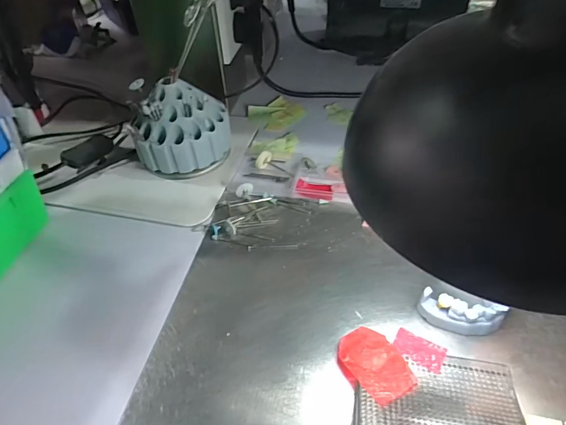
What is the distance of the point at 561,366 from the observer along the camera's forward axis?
0.27 meters

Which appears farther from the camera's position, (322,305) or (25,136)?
(25,136)

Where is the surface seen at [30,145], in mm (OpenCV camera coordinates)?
(-311, -83, 486)

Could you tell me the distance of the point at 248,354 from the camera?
11.27 inches

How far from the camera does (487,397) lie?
0.823 ft

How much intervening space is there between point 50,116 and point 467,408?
558 mm

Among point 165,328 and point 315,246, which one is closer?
point 165,328

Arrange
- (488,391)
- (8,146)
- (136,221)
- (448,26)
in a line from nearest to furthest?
1. (448,26)
2. (488,391)
3. (8,146)
4. (136,221)

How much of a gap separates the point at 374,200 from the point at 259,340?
167 mm

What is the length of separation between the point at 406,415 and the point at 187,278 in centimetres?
19.6

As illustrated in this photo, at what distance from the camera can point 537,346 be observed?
283 mm

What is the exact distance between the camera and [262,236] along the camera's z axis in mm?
368

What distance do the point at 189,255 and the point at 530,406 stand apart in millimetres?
276

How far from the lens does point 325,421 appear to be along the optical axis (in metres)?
0.25

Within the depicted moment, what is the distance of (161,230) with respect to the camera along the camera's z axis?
382 millimetres

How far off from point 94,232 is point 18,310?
9.0 centimetres

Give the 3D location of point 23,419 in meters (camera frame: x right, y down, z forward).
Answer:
(-0.173, 0.138, 0.264)

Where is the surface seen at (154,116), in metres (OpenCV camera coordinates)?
(-0.128, -0.095, 0.393)

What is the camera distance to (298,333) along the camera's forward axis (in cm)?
29.7

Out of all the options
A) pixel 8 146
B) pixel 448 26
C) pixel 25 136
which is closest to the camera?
pixel 448 26

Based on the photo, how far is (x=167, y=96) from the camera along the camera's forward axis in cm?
39.8

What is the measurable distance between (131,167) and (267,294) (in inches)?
9.21

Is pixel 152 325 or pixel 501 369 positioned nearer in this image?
pixel 501 369
